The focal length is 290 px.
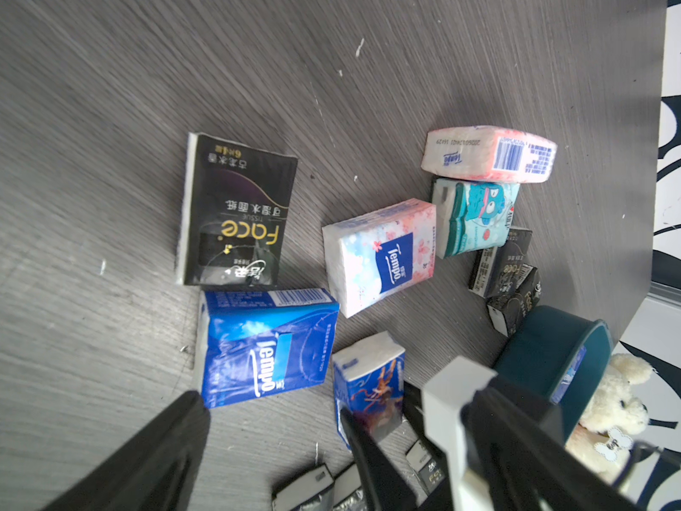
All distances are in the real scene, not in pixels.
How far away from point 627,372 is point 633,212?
11.56 inches

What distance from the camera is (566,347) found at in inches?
12.28

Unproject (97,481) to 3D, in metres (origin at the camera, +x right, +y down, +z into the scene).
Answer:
(-0.053, 0.046, 0.062)

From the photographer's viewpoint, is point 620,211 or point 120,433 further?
point 620,211

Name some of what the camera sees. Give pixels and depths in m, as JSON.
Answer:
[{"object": "pink-white packet", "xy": [381, 256], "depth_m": 0.173}]

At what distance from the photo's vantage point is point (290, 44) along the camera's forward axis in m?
0.138

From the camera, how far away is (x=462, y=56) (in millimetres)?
197

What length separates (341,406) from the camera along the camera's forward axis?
21.1cm

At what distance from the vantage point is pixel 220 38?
0.402ft

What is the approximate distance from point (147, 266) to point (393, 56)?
0.571 feet

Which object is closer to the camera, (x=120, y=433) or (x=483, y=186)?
(x=120, y=433)

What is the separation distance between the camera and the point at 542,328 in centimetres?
33.8

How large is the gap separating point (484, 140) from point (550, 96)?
165mm

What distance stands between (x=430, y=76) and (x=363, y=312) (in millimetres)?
161

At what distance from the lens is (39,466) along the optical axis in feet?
0.445

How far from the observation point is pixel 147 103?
0.381 ft

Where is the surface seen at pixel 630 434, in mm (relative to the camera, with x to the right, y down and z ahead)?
(503, 291, 518)

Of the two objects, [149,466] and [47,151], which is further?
[47,151]
